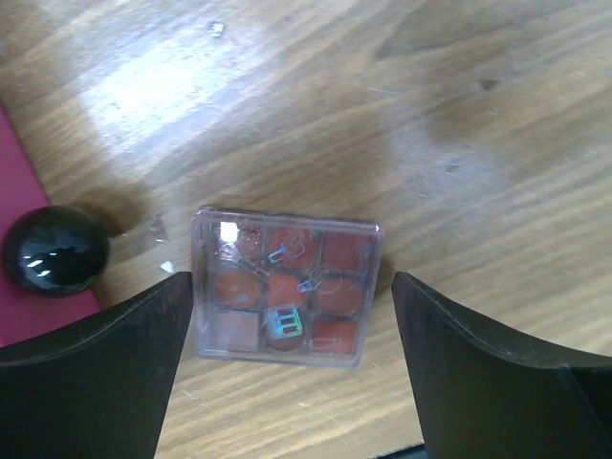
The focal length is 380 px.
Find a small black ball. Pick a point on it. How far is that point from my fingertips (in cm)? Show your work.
Where the fingertips would meet: pixel (292, 281), depth ≈ 14.9 cm
Small black ball: pixel (55, 249), depth ≈ 11.3 cm
Forward = object depth - fingertip depth = 11.3 - 14.9 = -3.6 cm
Right of the fingertips ≈ -7.1 cm
Down from the fingertips ≈ -1.4 cm
Total distance = √(forward² + right² + down²) = √((-3.6)² + (-7.1)² + (-1.4)²) = 8.1 cm
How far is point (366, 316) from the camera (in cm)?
15.9
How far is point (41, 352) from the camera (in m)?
0.073
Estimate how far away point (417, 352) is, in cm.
11.9
